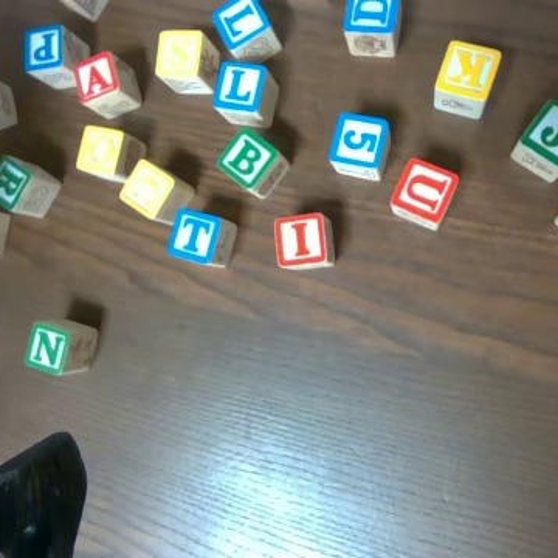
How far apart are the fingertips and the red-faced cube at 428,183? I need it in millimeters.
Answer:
About 217 mm
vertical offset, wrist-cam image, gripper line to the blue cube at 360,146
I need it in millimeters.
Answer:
Up by 18 mm
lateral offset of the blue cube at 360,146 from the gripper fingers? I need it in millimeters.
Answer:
Right by 23 mm
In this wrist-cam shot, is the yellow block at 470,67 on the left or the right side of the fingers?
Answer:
Right
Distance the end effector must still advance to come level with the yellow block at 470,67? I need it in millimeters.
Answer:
About 235 mm
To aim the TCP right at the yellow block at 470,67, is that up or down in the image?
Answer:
Up
